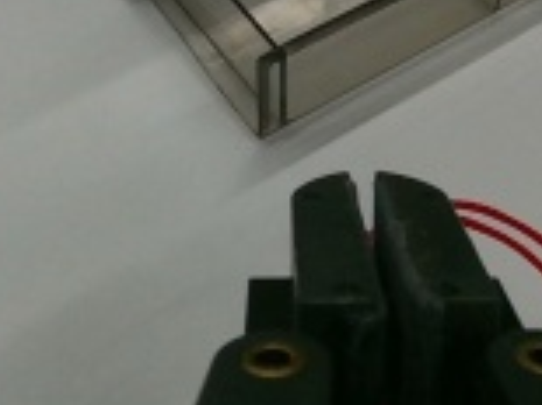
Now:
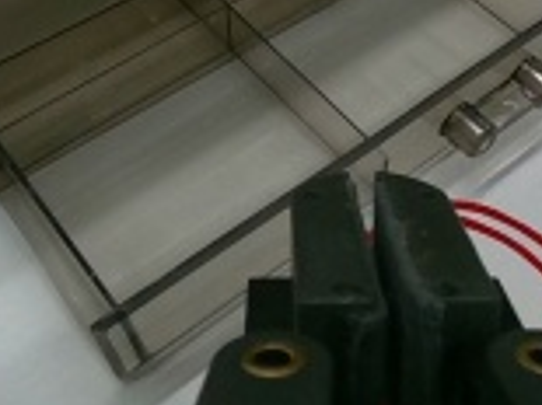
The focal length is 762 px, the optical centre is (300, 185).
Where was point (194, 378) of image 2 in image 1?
[325, 145]
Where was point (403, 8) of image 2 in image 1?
out of view
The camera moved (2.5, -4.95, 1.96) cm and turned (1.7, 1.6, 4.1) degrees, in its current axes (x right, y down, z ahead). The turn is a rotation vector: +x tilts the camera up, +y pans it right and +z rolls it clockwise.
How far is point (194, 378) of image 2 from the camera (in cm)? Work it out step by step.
Same point in image 1: (325, 145)
Lens distortion: small
Corrected for the turn = (325, 145) rotated by (-1.7, -1.6, -4.1) degrees = (302, 167)
Shift in y = 167 − 378 = -211 px
Pixels from centre = 167 − 185 = -18 px
Depth = (focal length × move down − pixels from centre × move ahead) / shift = (762 × (-4.95) − (-18) × 1.96) / (-211) = (-3771.9 − (-35.28)) / (-211) = -3736.62 / (-211) = 17.7 cm
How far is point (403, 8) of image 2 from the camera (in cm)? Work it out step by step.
Same point in image 1: out of view, so can't triangulate
Depth ≈ 24.4 cm
